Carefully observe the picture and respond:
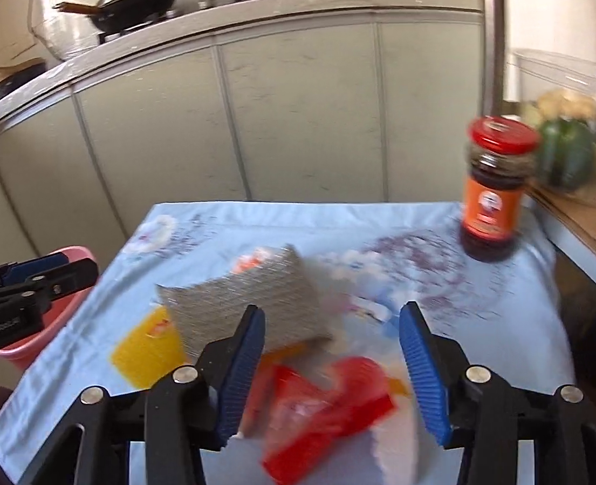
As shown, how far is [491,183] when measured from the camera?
0.251m

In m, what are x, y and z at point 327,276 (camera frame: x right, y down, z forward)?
(0.030, 0.035, 0.335)

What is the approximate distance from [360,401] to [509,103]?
41.9 cm

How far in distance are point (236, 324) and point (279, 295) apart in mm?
48

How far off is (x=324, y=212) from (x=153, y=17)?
2.879ft

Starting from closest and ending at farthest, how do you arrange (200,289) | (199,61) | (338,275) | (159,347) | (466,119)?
(159,347), (200,289), (338,275), (199,61), (466,119)

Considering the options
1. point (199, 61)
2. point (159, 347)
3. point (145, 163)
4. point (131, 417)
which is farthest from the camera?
point (145, 163)

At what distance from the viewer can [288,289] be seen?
275mm

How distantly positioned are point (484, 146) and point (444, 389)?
235mm

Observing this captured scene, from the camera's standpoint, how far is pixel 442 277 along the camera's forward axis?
0.303 metres

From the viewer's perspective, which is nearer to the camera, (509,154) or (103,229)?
(509,154)

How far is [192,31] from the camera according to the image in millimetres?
626

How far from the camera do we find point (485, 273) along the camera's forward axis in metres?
0.294

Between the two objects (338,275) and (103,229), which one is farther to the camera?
(103,229)

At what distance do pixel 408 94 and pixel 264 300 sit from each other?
0.775 m

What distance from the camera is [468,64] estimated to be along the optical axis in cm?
76.4

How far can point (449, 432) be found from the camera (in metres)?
0.062

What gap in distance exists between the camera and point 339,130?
843 mm

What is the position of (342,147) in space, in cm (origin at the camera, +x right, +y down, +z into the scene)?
(11.8, -25.8, 87.1)

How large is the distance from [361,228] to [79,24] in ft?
4.760

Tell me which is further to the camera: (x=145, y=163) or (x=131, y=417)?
(x=145, y=163)

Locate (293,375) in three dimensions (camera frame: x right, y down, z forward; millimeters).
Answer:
(-5, 94, 224)

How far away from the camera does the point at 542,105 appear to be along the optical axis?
0.910 feet
